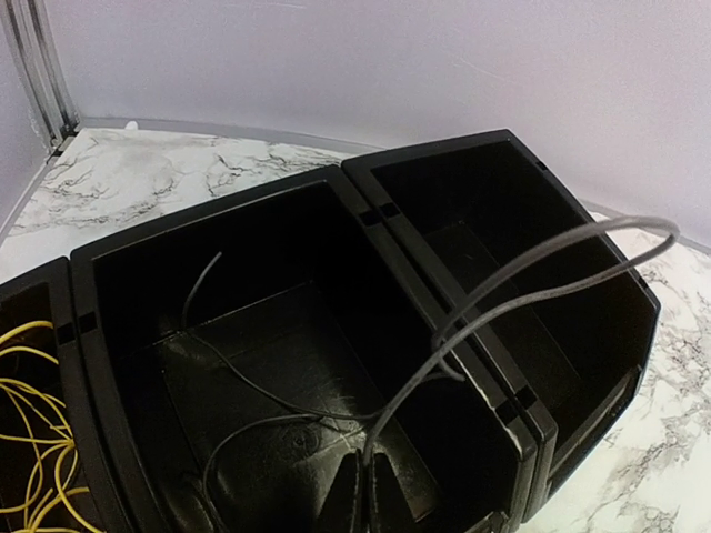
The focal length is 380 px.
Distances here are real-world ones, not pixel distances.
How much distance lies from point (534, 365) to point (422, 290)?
5.01 inches

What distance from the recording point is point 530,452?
0.353 ft

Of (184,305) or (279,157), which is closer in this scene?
(184,305)

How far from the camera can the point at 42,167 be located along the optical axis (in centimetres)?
24.9

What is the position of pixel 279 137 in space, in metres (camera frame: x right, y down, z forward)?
(-0.072, -0.119, 0.306)

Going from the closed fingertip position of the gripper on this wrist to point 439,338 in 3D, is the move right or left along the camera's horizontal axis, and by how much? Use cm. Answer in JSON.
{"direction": "right", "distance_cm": 2.5}

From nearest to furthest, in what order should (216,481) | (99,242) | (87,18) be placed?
(99,242) < (216,481) < (87,18)

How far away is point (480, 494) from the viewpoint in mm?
130

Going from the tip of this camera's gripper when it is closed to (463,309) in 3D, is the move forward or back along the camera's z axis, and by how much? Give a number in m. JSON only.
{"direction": "forward", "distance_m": 0.036}

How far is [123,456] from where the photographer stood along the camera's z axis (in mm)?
83

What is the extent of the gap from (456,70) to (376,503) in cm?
28.6

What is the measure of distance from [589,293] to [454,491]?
13.2cm

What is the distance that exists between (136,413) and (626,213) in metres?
0.484

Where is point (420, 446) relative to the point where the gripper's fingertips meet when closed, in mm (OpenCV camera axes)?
(27, 30, 73)

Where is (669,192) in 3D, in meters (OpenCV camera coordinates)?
(0.348, -0.092, 0.320)

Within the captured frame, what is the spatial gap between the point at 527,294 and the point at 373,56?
0.675 ft

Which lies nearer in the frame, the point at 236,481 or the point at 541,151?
the point at 236,481

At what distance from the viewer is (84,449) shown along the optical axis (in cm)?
8.1

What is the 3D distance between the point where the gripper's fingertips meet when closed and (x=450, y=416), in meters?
0.052

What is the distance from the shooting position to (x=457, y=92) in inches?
10.67

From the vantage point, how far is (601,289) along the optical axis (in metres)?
0.182

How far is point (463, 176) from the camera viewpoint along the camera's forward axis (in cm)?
21.2

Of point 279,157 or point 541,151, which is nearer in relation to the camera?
point 279,157

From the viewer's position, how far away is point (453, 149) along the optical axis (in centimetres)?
18.6

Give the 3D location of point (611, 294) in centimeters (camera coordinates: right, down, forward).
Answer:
(13.8, 1.1, 17.7)

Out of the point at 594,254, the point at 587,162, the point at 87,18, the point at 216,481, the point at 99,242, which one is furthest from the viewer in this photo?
the point at 587,162

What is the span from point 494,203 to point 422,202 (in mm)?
55
